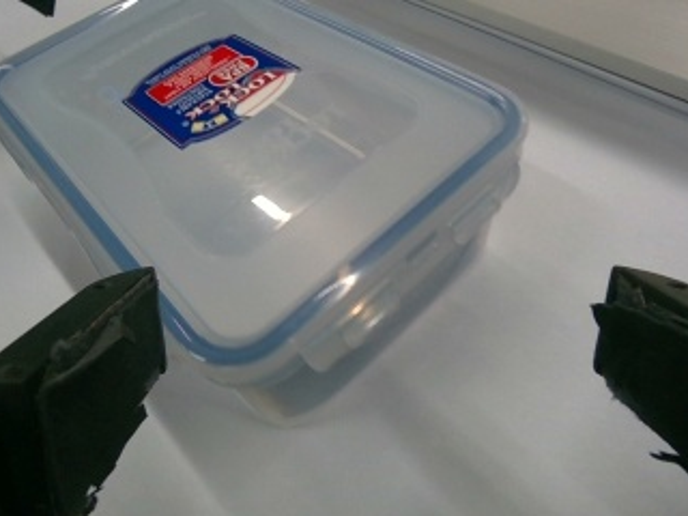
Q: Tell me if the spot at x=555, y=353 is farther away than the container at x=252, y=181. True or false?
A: true
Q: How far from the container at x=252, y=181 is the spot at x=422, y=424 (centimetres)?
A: 9.9 centimetres
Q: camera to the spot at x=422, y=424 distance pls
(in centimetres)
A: 16.0 centimetres
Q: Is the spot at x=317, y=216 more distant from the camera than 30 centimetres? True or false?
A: false
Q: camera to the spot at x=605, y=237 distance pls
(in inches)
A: 7.5 inches
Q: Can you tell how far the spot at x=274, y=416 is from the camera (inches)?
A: 6.6 inches
